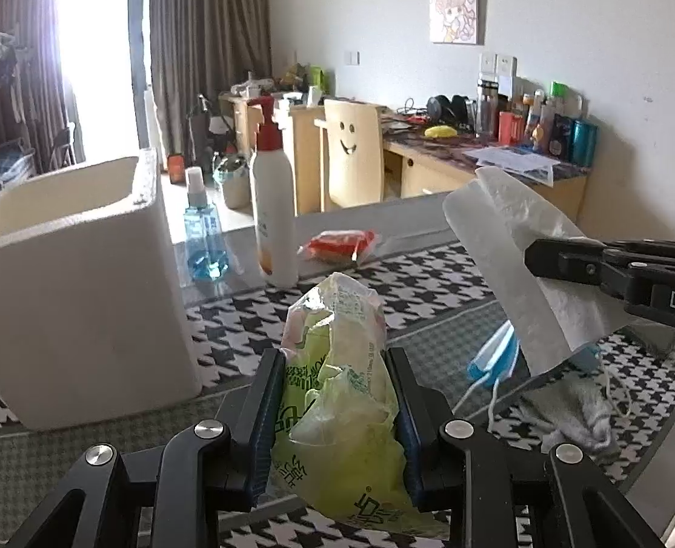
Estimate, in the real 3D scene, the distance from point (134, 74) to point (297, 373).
391.1 cm.
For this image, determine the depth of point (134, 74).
286.5 cm.
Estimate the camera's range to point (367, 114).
108.1 cm.
